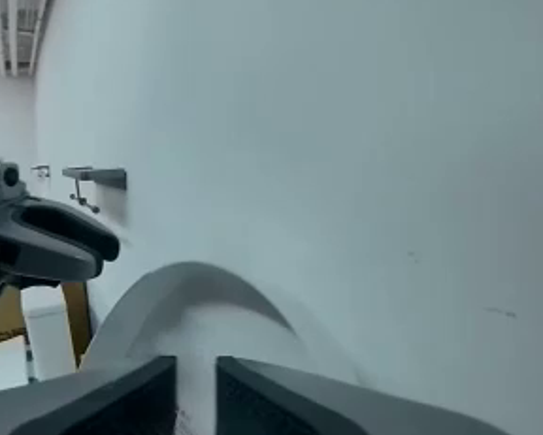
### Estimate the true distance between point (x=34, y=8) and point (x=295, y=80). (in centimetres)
about 326.8 cm

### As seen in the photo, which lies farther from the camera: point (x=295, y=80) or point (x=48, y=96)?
point (x=48, y=96)

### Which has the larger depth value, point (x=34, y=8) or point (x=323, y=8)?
point (x=34, y=8)

